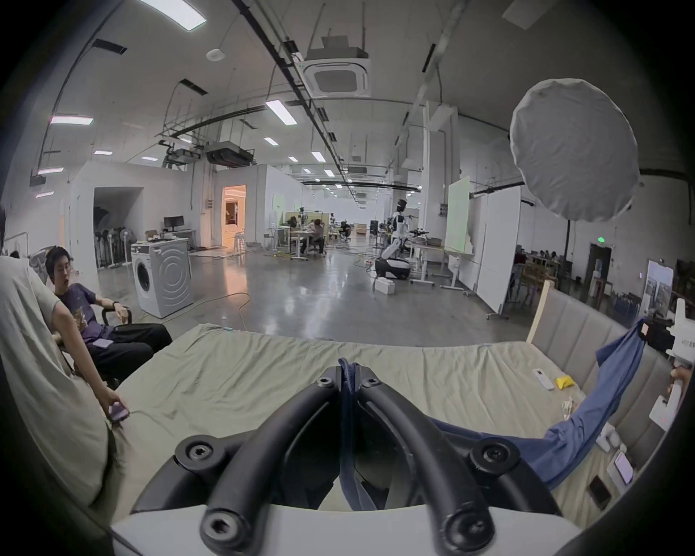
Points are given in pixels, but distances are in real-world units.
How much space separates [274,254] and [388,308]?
4131 mm

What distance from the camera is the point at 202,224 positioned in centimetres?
561.4

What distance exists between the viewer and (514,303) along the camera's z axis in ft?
10.04

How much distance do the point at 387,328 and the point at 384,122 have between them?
6.44 metres

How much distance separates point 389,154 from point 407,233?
192.96 inches

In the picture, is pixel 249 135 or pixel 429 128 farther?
pixel 249 135

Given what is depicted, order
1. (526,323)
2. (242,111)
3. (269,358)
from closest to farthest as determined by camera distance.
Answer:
(269,358) < (526,323) < (242,111)

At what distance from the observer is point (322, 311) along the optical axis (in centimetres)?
244.8

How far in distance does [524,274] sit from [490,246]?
169.2 cm

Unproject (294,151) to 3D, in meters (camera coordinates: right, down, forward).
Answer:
(-1.965, -4.674, 6.456)

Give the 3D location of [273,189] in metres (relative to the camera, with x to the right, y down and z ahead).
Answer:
(-2.567, -3.104, 6.441)

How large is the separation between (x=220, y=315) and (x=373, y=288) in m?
2.30

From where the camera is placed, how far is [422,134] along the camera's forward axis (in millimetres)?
5177

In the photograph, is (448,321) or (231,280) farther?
(231,280)

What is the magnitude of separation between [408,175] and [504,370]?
24.050 feet

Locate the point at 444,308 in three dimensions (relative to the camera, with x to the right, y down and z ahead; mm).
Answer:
(1352, 421, 2678)

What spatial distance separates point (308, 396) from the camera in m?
0.08

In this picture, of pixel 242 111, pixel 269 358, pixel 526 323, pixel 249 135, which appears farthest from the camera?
pixel 249 135

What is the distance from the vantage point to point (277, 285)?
10.739ft

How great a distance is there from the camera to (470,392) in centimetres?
62.4

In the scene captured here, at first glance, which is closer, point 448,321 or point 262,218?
point 448,321

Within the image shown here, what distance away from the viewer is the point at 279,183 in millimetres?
6611

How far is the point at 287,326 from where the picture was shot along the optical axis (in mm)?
2040
